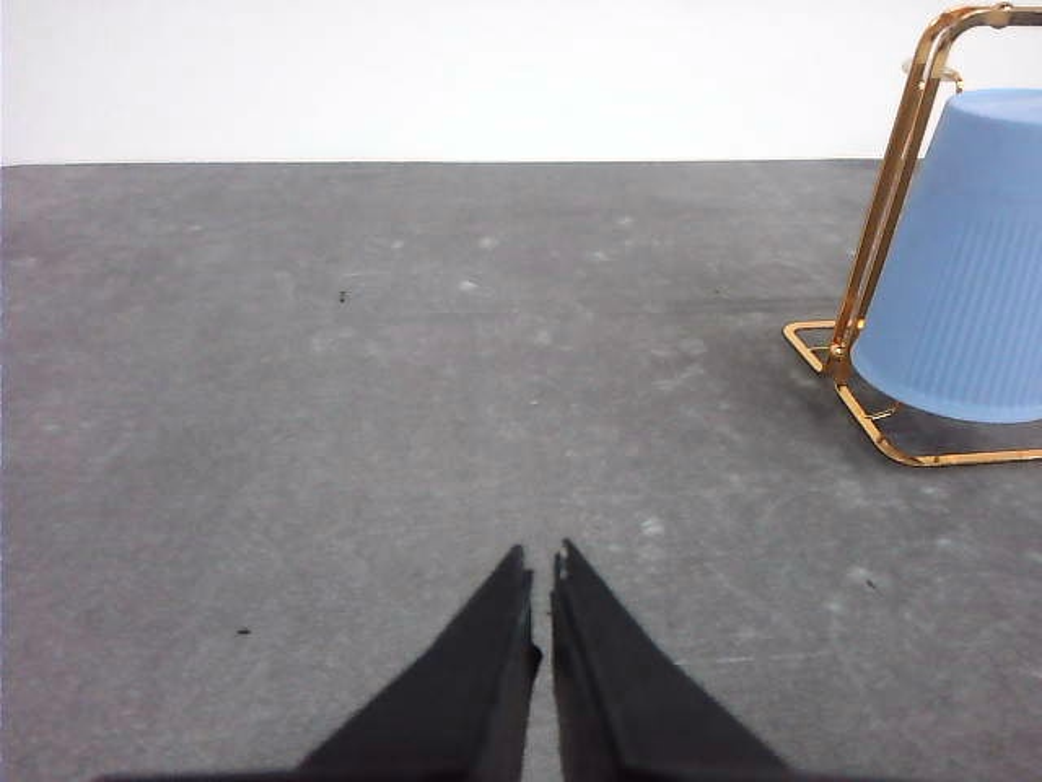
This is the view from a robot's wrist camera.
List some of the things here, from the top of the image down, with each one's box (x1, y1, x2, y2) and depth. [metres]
1. copper metal stand: [785, 2, 1042, 466], 0.306 m
2. blue lampshade: [852, 90, 1042, 422], 0.286 m

